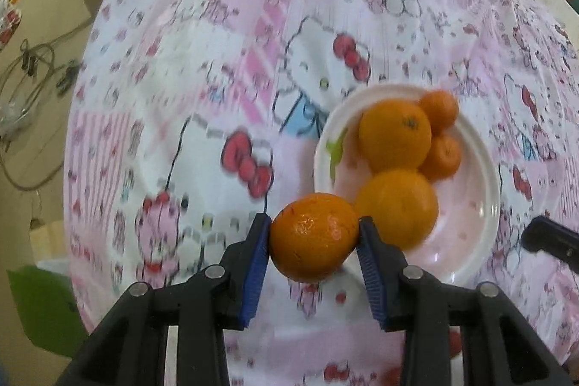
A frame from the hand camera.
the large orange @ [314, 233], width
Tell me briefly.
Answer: 3.3 centimeters
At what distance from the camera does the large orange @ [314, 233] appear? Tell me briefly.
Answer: Maybe 10.0 centimeters.
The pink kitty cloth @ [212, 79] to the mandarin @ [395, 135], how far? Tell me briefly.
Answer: I'd say 14.2 centimeters.
